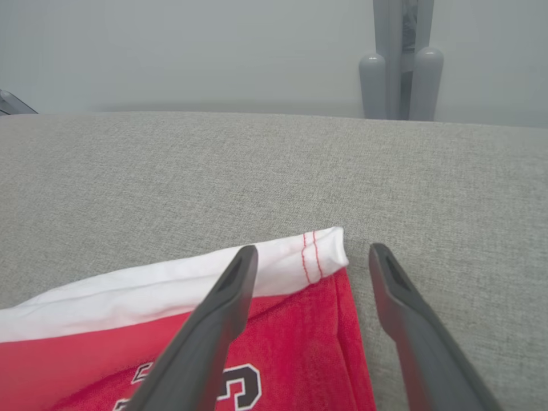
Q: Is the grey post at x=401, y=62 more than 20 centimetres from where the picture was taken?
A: Yes
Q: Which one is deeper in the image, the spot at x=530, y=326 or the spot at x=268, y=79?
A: spot at x=268, y=79
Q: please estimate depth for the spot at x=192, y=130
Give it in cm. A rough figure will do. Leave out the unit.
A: 28
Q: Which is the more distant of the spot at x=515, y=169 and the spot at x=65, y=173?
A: spot at x=65, y=173
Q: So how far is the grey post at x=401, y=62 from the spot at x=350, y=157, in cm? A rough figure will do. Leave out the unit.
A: 28
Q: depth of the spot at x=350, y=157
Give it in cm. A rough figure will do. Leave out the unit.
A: 19
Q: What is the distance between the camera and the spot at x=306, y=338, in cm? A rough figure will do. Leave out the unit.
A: 12
